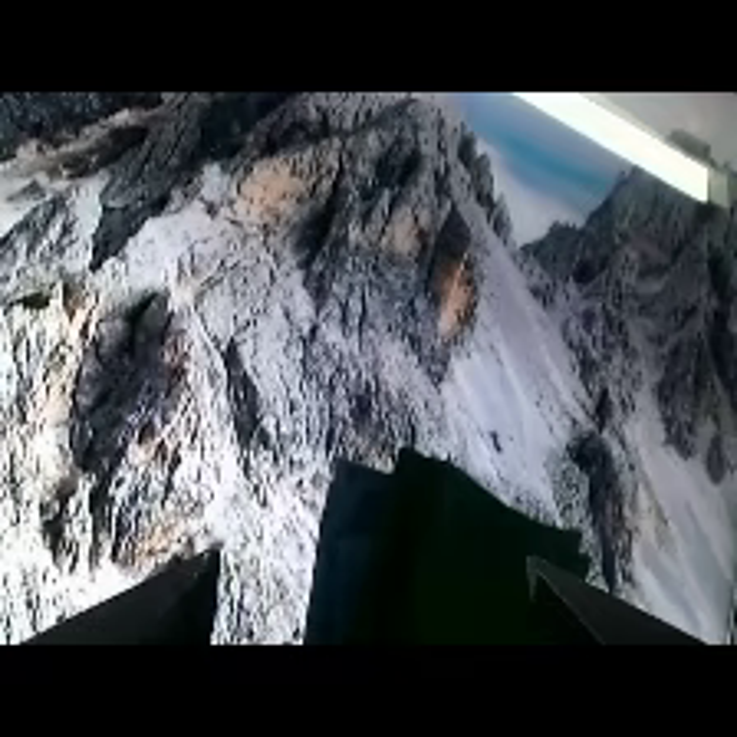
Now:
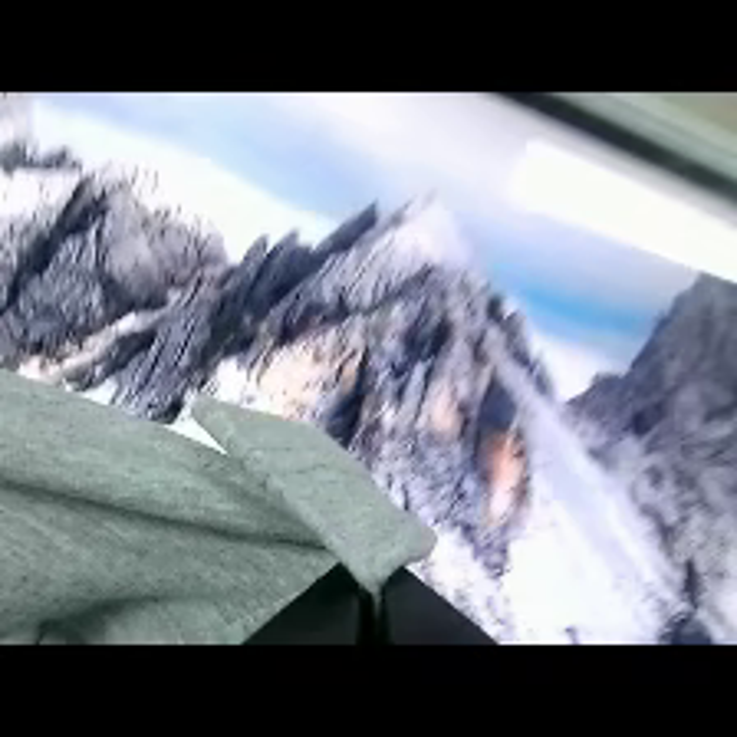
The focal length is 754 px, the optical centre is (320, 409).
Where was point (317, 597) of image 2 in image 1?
on the gripper
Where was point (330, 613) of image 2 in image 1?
on the gripper
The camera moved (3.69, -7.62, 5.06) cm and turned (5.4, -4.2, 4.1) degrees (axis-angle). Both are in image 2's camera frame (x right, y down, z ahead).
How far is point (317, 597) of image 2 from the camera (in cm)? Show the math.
Match in image 1: it moves with the camera, so can't triangulate
Depth by eye: about 15.9 cm
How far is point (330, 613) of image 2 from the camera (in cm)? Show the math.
Match in image 1: it moves with the camera, so can't triangulate
Depth by eye: about 15.0 cm
